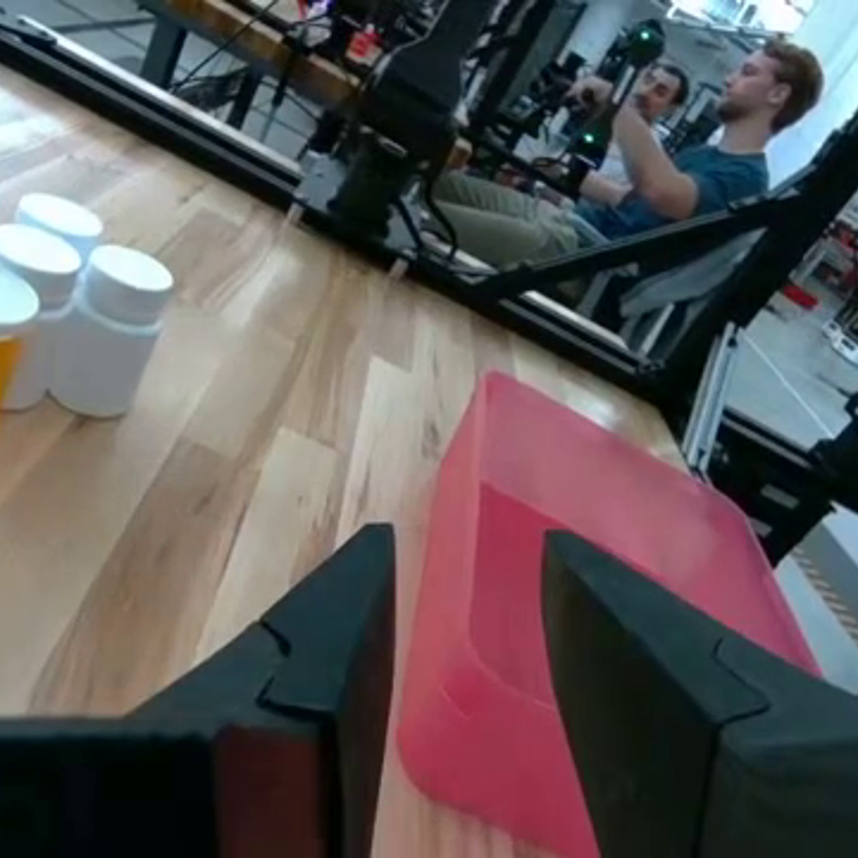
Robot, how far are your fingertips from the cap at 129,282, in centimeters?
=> 26.9
